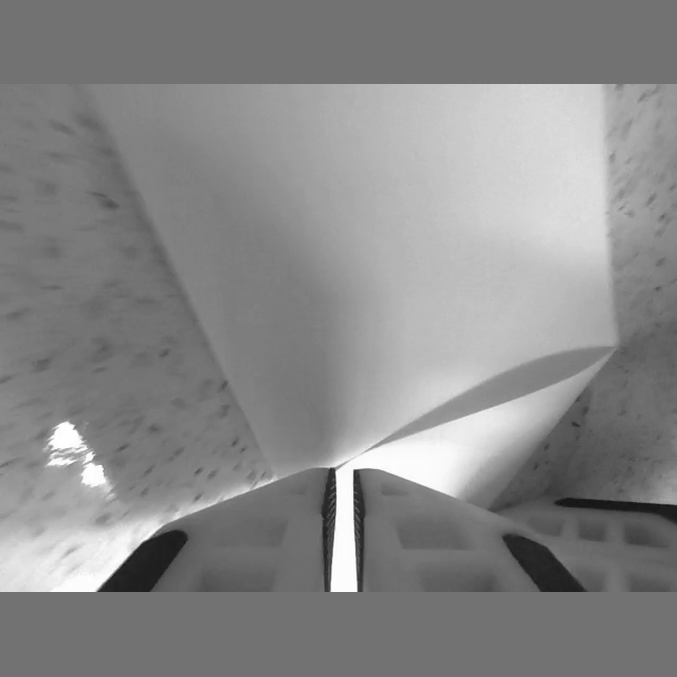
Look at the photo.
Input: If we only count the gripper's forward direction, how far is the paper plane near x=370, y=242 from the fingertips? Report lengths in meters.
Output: around 0.02 metres
